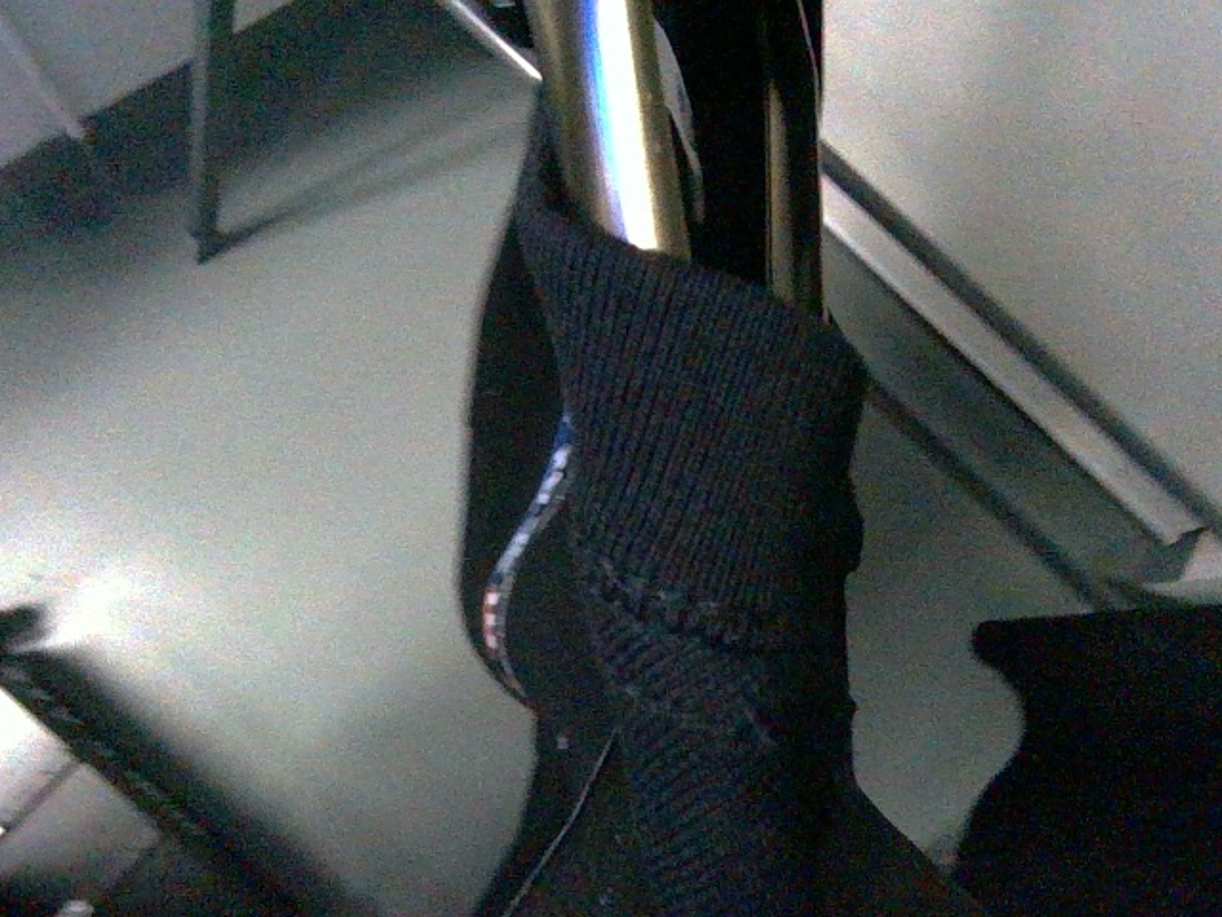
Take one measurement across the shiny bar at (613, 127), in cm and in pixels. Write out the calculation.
Physical size ≈ 1.1 cm
Opposite edges: (556, 137), (667, 118)
Size in pixels = √((667 - 556)² + (137 - 118)²) = 113 px
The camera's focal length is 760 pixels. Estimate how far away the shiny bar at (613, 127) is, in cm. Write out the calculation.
Depth = focal length · physical size / size in pixels = 760 · 1.1 / 113 = 7.4 cm
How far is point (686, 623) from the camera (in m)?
0.063
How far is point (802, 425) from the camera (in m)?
0.062
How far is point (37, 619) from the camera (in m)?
0.927
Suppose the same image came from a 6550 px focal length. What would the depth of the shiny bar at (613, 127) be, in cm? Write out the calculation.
Depth = focal length · physical size / size in pixels = 6550 · 1.1 / 113 = 63.8 cm
